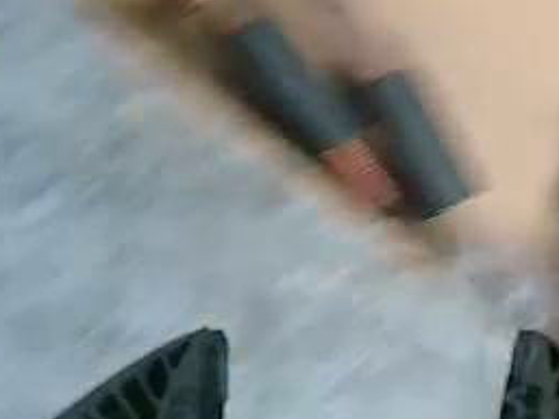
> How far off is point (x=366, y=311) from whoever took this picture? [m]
0.248
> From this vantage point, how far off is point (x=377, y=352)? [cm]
24.8
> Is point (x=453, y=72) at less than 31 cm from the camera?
Yes.
